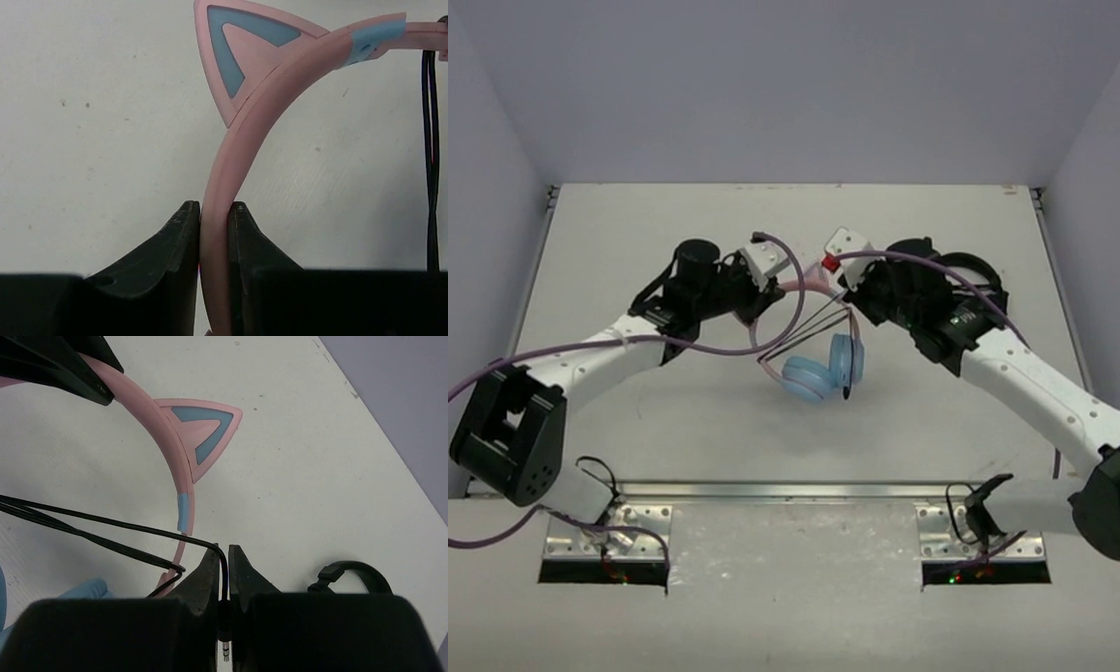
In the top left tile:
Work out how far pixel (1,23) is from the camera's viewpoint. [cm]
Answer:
Looks like 43.3 cm.
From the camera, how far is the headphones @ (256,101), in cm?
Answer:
Its depth is about 12.9 cm.
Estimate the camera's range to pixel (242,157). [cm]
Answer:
Roughly 12.6 cm.
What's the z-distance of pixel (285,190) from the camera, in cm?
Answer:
32.5 cm, roughly.
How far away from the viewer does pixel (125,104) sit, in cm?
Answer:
About 37.5 cm from the camera.
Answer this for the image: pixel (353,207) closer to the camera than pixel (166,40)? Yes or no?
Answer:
yes
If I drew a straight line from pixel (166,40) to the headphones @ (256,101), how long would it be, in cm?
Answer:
approx 29.7 cm
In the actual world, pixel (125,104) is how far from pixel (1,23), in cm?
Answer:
Best guess: 19.7 cm.
